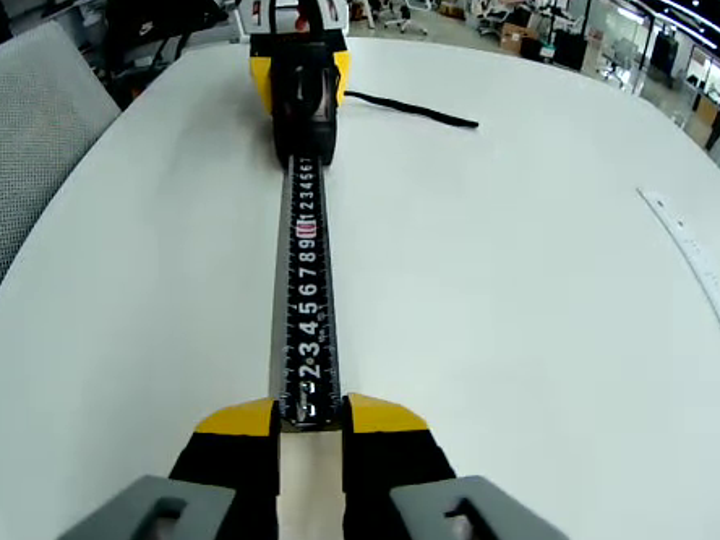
Point column 462, row 5 vs point column 445, row 106, which is nearer the lens?

point column 445, row 106

Can you see whether point column 39, row 368 or point column 65, row 321 is farther from the camera?

point column 65, row 321

Check: point column 91, row 349 nearer than 60 mm to camera? Answer yes or no.

no

What's the distance from my viewpoint to point column 518, row 415? No need to be exact.

138 mm

Please report the distance between the lens and point column 584, row 227. No need to be exact.

226 mm

